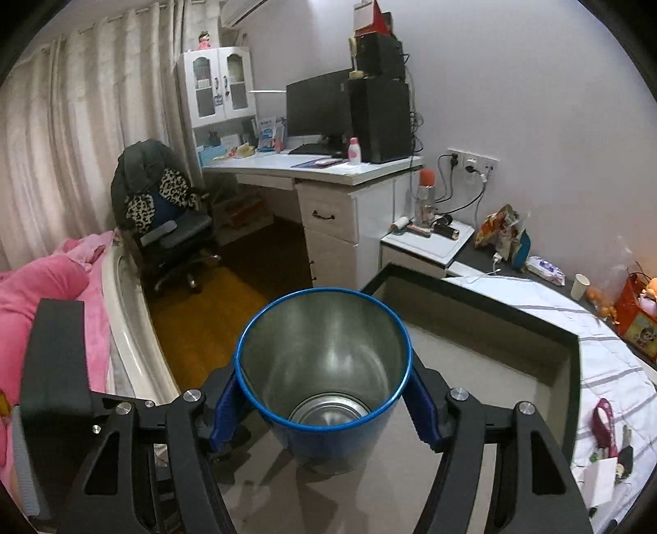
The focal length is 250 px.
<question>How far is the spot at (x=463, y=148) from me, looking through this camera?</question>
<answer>I'd estimate 87.1 cm.</answer>
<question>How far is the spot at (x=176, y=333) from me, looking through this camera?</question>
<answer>I'd estimate 125.9 cm.</answer>
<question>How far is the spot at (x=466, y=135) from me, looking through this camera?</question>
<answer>I'd estimate 82.5 cm.</answer>
